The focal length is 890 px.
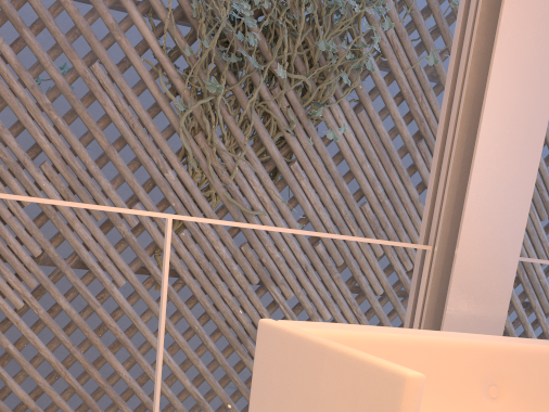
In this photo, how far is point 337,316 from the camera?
365cm

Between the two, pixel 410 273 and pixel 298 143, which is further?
pixel 410 273

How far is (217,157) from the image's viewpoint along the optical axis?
11.1 feet

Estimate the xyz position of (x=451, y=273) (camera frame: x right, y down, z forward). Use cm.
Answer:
(36, 13, 193)

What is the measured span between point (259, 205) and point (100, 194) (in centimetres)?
59

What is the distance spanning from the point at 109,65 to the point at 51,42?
1485 mm

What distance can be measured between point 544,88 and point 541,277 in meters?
2.29

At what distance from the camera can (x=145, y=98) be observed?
475 cm

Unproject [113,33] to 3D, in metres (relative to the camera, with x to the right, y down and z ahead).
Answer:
(-0.50, -0.48, 3.23)

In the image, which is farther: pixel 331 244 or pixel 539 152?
pixel 331 244

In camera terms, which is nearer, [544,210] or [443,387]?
[443,387]

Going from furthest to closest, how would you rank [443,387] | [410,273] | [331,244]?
[410,273] > [331,244] > [443,387]

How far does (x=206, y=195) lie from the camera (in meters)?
3.42

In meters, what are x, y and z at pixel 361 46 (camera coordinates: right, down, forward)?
(0.30, -0.50, 3.64)

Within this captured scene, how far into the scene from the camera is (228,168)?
3.42 m

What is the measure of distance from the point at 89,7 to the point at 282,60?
1.49 meters

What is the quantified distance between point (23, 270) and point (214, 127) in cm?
80

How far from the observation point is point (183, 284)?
3.41m

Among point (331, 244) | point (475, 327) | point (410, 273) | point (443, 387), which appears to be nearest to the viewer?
point (443, 387)

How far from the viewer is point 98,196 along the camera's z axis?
126 inches

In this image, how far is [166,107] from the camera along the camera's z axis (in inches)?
130

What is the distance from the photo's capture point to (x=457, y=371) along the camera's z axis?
4.90 feet

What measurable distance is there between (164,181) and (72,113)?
1.14 ft
